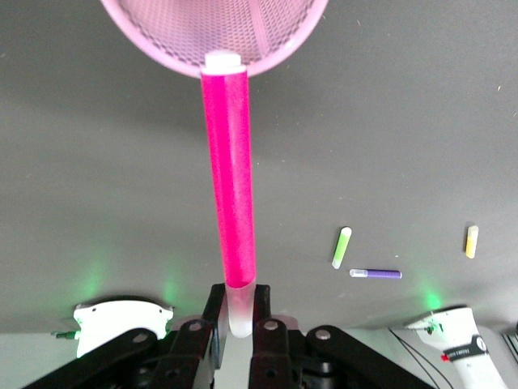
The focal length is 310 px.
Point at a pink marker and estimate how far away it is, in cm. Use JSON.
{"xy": [223, 73], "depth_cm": 9.0}
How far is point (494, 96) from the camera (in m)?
0.30
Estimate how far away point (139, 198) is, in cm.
36.7
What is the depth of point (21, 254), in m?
0.43
